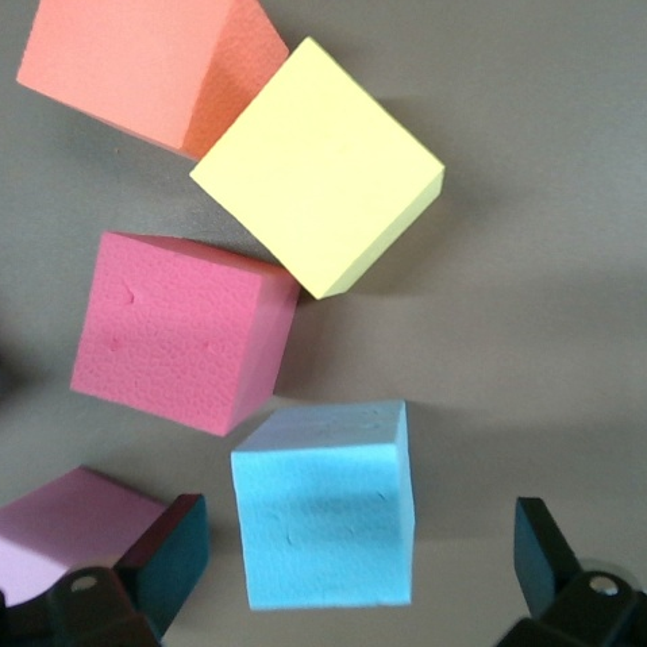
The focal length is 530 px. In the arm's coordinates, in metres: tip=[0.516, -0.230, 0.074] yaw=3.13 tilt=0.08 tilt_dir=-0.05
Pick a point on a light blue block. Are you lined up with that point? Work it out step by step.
Light blue block: at (324, 505)
Spot straight below the gripper: (367, 504)
Error right in the image ≈ -0.015 m
Error up in the image ≈ 0.000 m
Image right, in the arm's axes = (cos(yaw), sin(yaw)) = (cos(3.13), sin(3.13)) = (-1.000, 0.012)
Image up, in the arm's axes = (-sin(yaw), cos(yaw)) = (-0.012, -1.000)
Move = error right · image right + error up · image up = -0.015 · (-1.000, 0.012) + 0.000 · (-0.012, -1.000) = (0.015, 0.000) m
Target = tip + move = (0.516, -0.230) + (0.015, 0.000) = (0.531, -0.230) m
Distance to move = √(0.015² + 0.000²) = 0.015 m
Lined up (within 0.02 m)? 0.015 < 0.02, so yes
